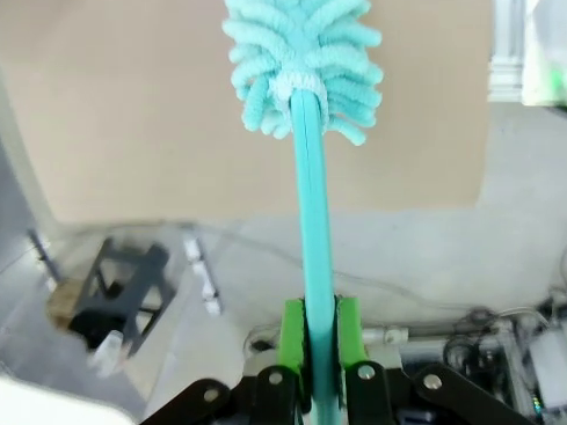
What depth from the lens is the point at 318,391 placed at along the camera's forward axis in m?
0.128

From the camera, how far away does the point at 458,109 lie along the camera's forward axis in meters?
0.415

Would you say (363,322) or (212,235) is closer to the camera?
(212,235)

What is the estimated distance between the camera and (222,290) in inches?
74.45

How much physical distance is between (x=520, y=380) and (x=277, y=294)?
44.28 inches

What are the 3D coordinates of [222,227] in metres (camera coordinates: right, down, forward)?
(-0.248, 0.061, 1.691)

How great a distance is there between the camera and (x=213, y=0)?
0.385 meters

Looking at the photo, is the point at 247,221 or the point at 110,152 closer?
the point at 110,152

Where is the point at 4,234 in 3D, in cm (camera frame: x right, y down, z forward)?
(-154.8, 12.9, 197.7)

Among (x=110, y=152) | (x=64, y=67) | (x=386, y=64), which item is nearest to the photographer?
(x=386, y=64)

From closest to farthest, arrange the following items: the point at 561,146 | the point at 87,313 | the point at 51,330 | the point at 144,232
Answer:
the point at 561,146, the point at 87,313, the point at 144,232, the point at 51,330

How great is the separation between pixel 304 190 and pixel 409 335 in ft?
6.097

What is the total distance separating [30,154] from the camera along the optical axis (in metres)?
0.529

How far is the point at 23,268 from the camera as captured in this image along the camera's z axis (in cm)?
209.1

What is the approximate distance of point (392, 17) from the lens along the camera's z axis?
372 millimetres

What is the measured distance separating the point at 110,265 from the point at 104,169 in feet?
4.922

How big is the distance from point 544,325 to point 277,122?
1.976 m

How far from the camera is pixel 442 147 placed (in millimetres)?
442

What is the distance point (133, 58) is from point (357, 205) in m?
0.312

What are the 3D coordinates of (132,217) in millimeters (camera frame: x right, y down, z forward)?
(-209, 7, 561)

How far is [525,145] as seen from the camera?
1.267m

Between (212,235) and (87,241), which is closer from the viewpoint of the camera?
(212,235)

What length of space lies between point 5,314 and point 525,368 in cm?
312.4
